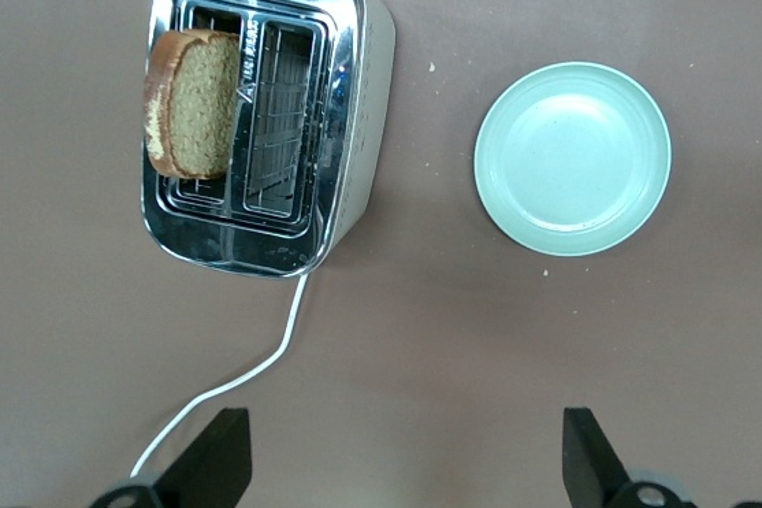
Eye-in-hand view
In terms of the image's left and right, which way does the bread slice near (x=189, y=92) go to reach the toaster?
right
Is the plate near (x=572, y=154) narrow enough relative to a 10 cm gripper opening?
no
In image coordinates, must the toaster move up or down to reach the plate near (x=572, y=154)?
down
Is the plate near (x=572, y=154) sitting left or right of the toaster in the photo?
right
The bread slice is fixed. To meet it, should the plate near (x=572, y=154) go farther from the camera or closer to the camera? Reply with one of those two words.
closer
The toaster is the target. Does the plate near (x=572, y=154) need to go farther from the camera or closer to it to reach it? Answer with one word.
closer
